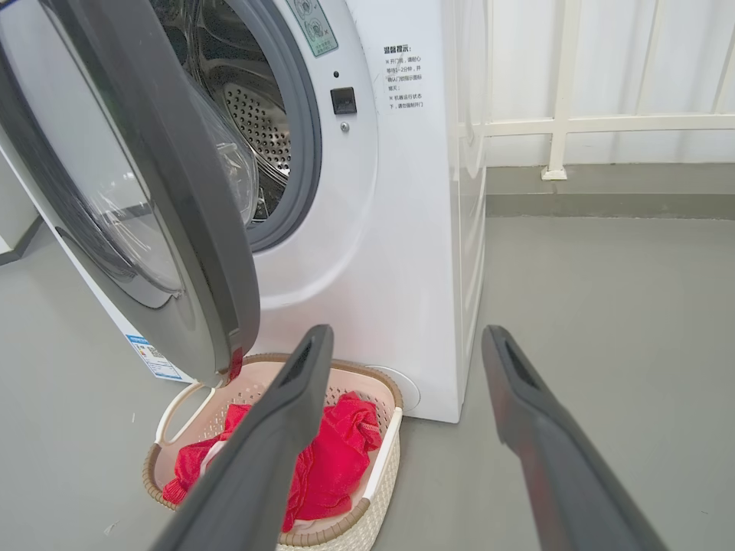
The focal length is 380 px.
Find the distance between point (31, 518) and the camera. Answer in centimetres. about 54.1 centimetres
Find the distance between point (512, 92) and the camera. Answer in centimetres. about 96.1 centimetres
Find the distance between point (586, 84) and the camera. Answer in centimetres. about 91.1 centimetres
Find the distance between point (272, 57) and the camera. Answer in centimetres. about 32.6 centimetres
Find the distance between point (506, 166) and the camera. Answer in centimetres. about 109.2 centimetres
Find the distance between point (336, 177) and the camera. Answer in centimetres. about 37.9 centimetres
